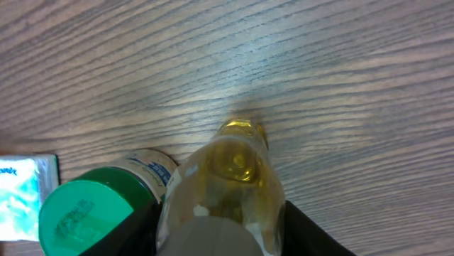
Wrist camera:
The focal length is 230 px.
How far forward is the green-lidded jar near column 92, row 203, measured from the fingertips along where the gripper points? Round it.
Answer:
3 cm
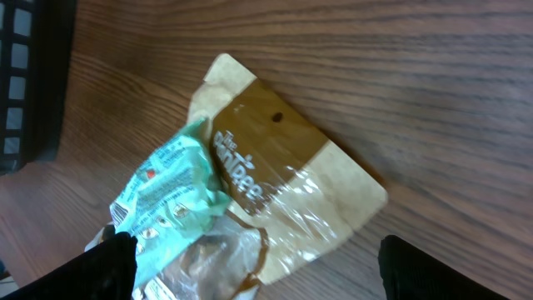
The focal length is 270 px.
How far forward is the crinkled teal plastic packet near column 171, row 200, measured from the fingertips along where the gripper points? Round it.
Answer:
6 cm
